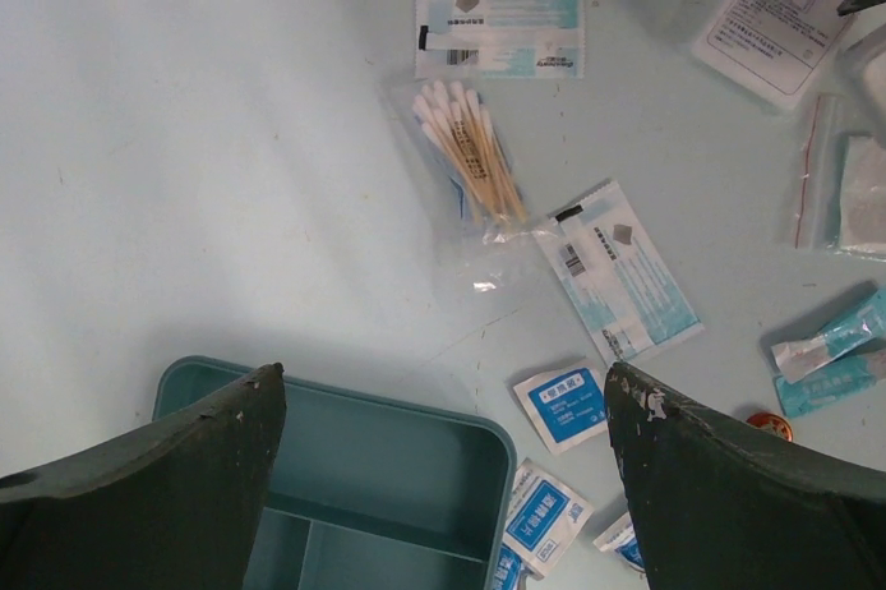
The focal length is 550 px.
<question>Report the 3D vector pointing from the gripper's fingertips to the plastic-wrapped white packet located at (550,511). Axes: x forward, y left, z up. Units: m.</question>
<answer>(0.177, -0.063, -0.102)</answer>
